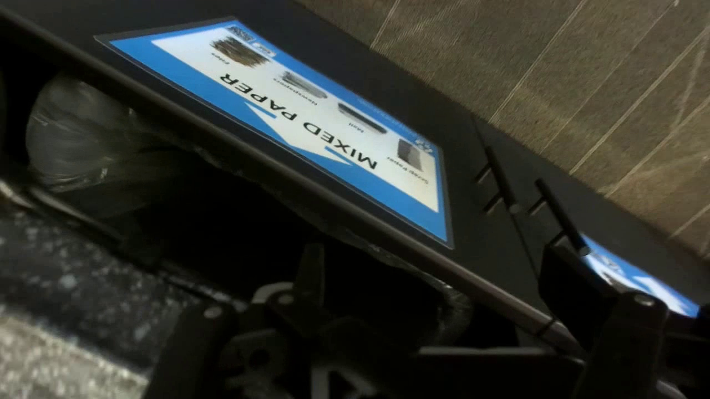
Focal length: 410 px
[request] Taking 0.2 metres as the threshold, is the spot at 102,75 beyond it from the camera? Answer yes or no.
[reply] yes
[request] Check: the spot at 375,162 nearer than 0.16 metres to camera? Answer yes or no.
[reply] no
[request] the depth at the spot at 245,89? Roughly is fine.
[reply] about 0.34 metres
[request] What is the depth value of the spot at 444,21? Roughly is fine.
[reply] about 0.77 metres
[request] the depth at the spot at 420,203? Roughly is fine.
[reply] about 0.34 metres
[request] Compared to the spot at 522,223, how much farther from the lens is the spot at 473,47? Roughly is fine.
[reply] about 0.37 metres
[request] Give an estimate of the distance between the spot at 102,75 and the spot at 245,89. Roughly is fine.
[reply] about 0.10 metres
